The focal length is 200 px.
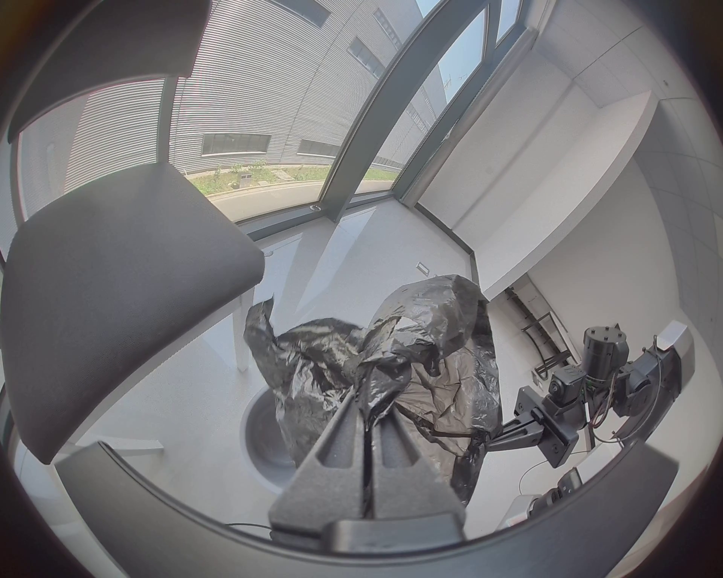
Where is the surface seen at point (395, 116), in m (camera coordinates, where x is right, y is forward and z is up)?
(0.176, 0.792, 0.896)

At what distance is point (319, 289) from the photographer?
0.83 m

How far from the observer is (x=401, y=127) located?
1.29 m

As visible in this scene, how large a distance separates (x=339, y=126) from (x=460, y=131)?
1852mm

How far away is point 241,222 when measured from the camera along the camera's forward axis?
0.75 metres

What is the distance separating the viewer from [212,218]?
0.693 feet

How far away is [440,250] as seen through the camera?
6.583ft

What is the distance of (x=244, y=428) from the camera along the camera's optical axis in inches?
9.52

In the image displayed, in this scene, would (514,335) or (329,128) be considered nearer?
(329,128)

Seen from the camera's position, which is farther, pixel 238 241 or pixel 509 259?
pixel 509 259

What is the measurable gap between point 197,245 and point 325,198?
3.695ft

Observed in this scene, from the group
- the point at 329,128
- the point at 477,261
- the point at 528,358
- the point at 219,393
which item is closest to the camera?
the point at 219,393

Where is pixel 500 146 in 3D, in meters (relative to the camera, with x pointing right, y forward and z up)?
(1.723, 1.749, 1.792)

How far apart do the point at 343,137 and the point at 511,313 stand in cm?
262.0

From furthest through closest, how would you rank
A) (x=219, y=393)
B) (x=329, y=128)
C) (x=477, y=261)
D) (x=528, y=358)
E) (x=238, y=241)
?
(x=477, y=261) → (x=528, y=358) → (x=329, y=128) → (x=219, y=393) → (x=238, y=241)

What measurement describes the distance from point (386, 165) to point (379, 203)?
1.329 feet

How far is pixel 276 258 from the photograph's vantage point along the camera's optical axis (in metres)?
0.81

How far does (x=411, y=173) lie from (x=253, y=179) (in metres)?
2.12

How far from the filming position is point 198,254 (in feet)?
0.56

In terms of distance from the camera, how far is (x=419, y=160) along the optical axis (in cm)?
206.0

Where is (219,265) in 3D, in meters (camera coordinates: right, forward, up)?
(-0.152, 0.179, 0.026)

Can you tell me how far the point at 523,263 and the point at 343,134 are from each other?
1.65 metres
